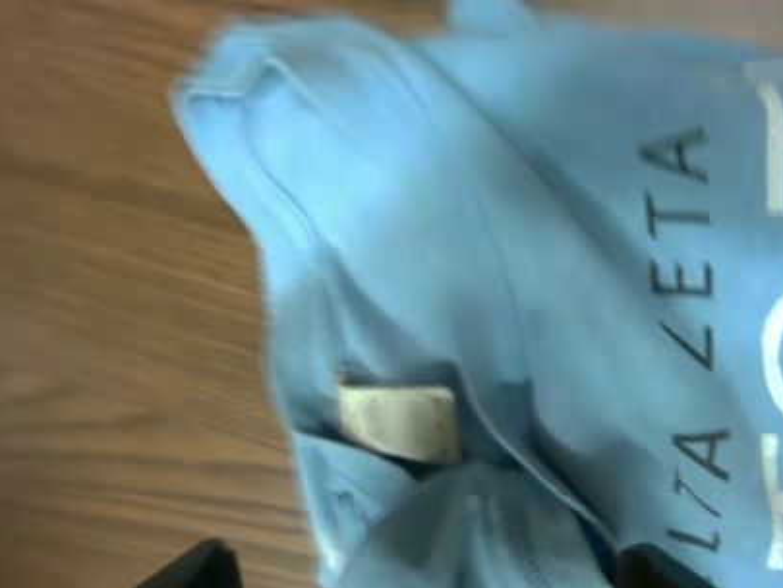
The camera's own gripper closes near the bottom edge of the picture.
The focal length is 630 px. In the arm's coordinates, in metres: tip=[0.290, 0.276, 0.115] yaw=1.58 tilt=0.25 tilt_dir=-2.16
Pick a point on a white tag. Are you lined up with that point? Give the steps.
White tag: at (399, 418)
Where the gripper would land: (494, 377)
Offset right in the image ≈ -0.028 m
Offset up in the image ≈ -0.017 m
Image right, in the arm's axes = (cos(yaw), sin(yaw)) = (cos(1.58), sin(1.58)) = (-0.009, 1.000)
Image up, in the arm's axes = (-sin(yaw), cos(yaw)) = (-1.000, -0.009)
Move = offset right × image right + offset up × image up = -0.028 × (-0.009, 1.000) + (-0.017) × (-1.000, -0.009) = (0.017, -0.028) m
Goal = tip + move = (0.290, 0.276) + (0.017, -0.028) = (0.307, 0.248) m
Distance to move = √(0.017² + (-0.028)²) = 0.033 m
Lined up (within 0.02 m)? 0.033 ≥ 0.02, so no
